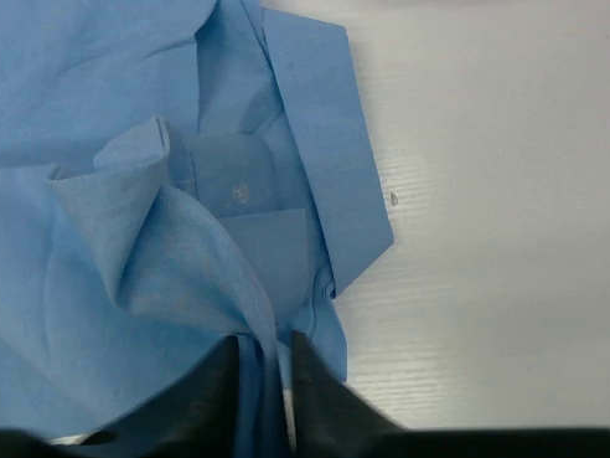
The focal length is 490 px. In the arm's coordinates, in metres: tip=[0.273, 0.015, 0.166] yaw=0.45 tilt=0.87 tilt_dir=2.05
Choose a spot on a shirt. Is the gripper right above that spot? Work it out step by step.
Shirt: at (70, 253)
Spot straight below the gripper: (282, 316)
Error right in the image ≈ -0.110 m
Error up in the image ≈ 0.035 m
Image right, in the arm's axes = (cos(yaw), sin(yaw)) = (cos(0.45), sin(0.45)) = (0.900, 0.435)
Image up, in the arm's axes = (-sin(yaw), cos(yaw)) = (-0.435, 0.900)
Move = error right × image right + error up × image up = -0.110 × (0.900, 0.435) + 0.035 × (-0.435, 0.900) = (-0.114, -0.016) m
Target = tip + move = (0.273, 0.015) + (-0.114, -0.016) = (0.159, -0.001) m
Distance to move = √((-0.114)² + (-0.016)²) = 0.115 m
Lined up (within 0.02 m)? 0.115 ≥ 0.02, so no
